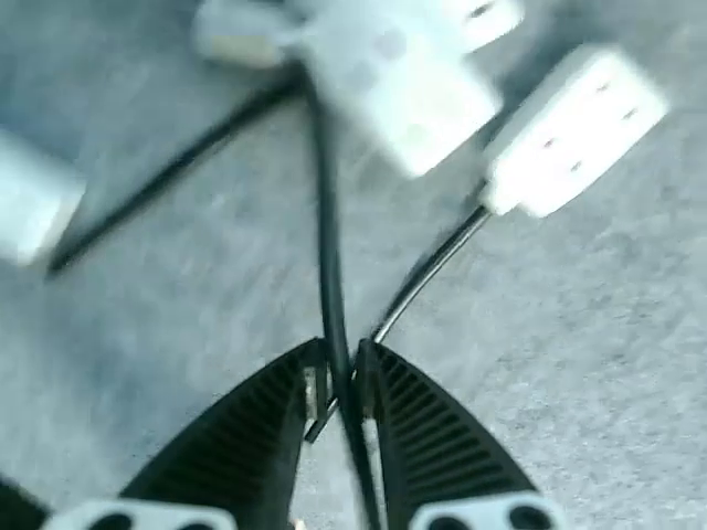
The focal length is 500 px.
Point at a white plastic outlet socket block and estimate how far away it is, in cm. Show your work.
Position in the image: (592, 109)
Opposite edges: (527, 102), (600, 174)
Size in pixels = sqrt((600 - 527)^2 + (174 - 102)^2) = 103 px
Actual size ≈ 3.4 cm
Distance from the camera = focal length * actual size / size in pixels = 500 * 3.4 / 103 = 16.5 cm
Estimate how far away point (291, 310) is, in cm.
19.9
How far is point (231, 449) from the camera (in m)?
0.091
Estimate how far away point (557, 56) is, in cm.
16.4
